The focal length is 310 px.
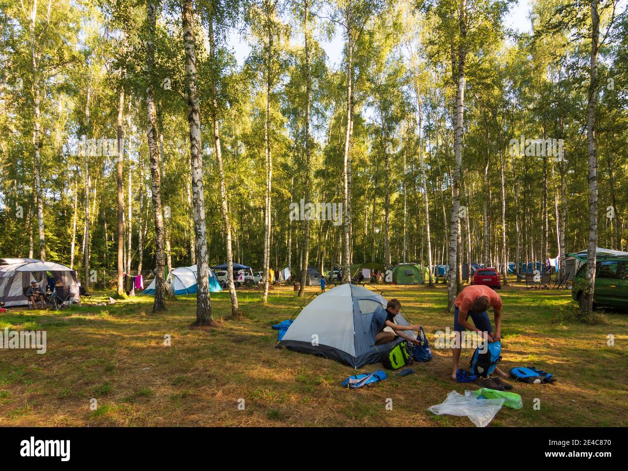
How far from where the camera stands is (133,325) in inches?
406

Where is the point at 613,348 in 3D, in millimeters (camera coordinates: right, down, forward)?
(6925, 2609, 7017)

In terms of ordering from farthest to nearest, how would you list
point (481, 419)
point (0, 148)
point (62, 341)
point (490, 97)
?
point (0, 148)
point (490, 97)
point (62, 341)
point (481, 419)

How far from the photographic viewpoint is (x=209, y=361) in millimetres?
6521

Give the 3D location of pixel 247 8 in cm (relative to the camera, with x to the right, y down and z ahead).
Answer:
(-285, -970, 1307)

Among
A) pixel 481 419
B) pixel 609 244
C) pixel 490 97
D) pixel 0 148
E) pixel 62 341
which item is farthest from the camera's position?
pixel 609 244

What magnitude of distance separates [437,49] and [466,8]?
192 cm

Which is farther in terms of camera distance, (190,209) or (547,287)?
(190,209)

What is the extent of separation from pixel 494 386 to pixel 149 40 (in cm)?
1258

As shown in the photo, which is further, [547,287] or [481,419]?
[547,287]

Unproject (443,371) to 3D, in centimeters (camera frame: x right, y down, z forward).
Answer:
(248, 260, 583)

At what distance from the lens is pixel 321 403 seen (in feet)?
14.9

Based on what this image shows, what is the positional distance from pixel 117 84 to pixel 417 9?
11985mm

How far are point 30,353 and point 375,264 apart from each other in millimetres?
27535

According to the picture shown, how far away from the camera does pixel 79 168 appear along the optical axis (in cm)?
2439

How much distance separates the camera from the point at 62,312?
1257cm

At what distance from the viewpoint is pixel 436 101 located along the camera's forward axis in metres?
24.5

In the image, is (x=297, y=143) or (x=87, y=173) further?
(x=297, y=143)

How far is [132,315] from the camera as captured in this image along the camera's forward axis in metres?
12.1

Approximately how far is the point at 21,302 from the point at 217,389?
1555 centimetres

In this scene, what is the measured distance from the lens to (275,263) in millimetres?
40062

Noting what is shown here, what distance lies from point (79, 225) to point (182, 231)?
865 centimetres

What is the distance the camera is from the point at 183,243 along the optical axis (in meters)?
39.0
